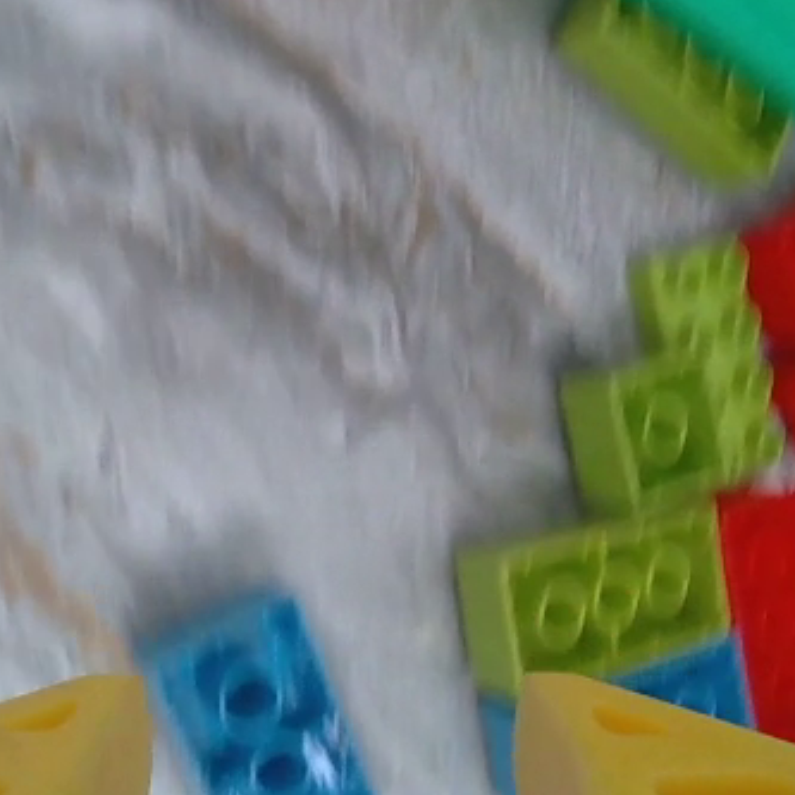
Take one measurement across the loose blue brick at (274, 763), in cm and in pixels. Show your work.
Real span ≈ 3.0 cm
Edges: (208, 794), (349, 729)
Span in pixels = √((349 − 208)² + (794 − 729)²) = 155 px
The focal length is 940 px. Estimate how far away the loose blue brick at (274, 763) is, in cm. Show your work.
Distance = focal length × real span ÷ span in pixels = 940 × 3.0 ÷ 155 = 18.2 cm
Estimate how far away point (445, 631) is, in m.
0.22
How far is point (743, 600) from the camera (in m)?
0.23
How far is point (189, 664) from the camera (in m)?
0.18
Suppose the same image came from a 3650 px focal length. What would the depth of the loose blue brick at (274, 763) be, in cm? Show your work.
Distance = focal length × real span ÷ span in pixels = 3650 × 3.0 ÷ 155 = 70.6 cm
